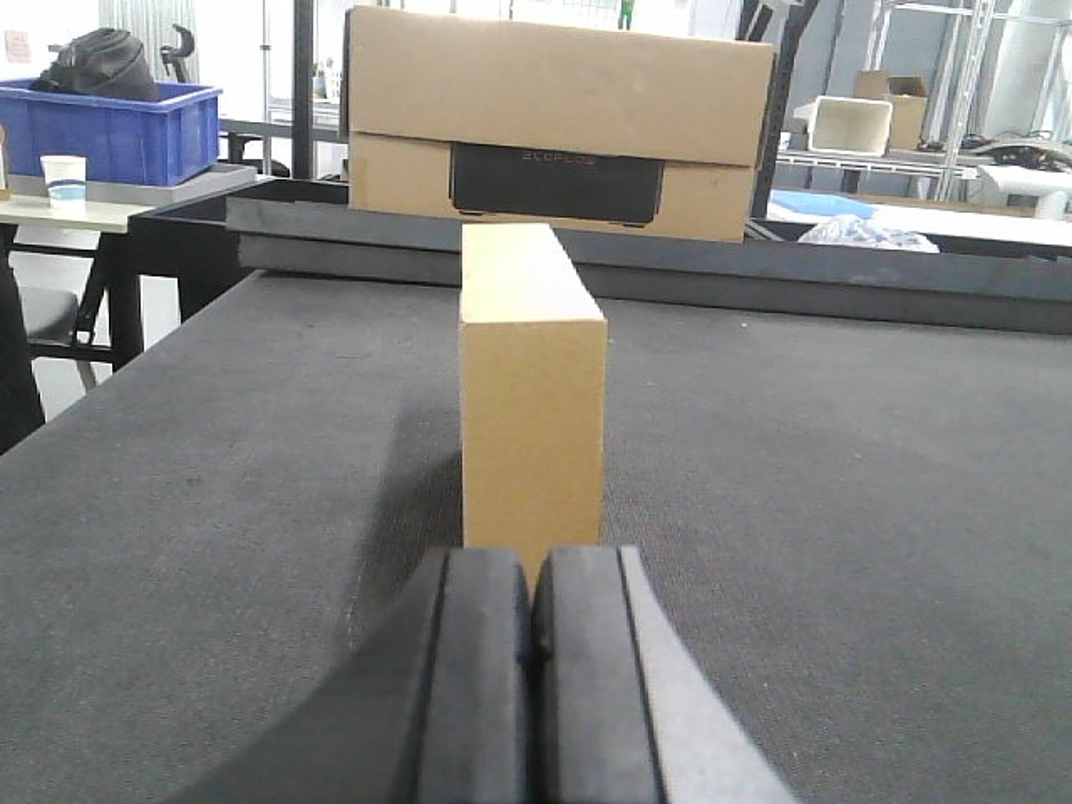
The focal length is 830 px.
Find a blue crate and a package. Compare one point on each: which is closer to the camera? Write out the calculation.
Blue crate: pixel (111, 133), depth ~ 153.3 cm
Package: pixel (531, 387), depth ~ 31.5 cm
Compare the depths: 31.5 < 153.3
Closer: package
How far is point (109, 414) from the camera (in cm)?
57.5
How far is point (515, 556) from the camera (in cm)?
10.7
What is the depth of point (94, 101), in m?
1.503
